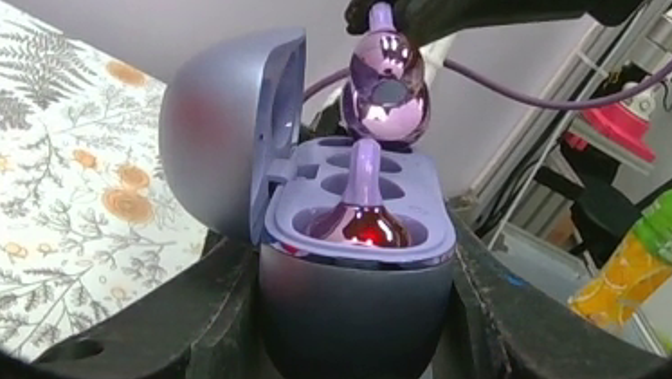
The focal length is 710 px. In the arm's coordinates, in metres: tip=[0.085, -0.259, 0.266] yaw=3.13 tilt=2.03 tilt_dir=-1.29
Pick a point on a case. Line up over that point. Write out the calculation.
Case: pixel (354, 305)
Where the gripper would land: below the picture
Offset right in the picture ≈ -0.007 m
Offset up in the picture ≈ -0.058 m (measured in the arm's xy plane; from this camera angle, the point appears above the landing spot)
Picture right, in the arm's axes = (cos(yaw), sin(yaw)) = (cos(3.13), sin(3.13)) = (-1.000, 0.012)
Picture up, in the arm's axes = (-sin(yaw), cos(yaw)) = (-0.012, -1.000)
Move = offset right * picture right + offset up * picture up = -0.007 * (-1.000, 0.012) + (-0.058) * (-0.012, -1.000) = (0.008, 0.058) m
Target = tip + move = (0.085, -0.259) + (0.008, 0.058) = (0.093, -0.201) m
Distance to move = sqrt(0.008^2 + 0.058^2) = 0.059 m
Lined up before moving (within 0.02 m)? 0.059 >= 0.02, so no
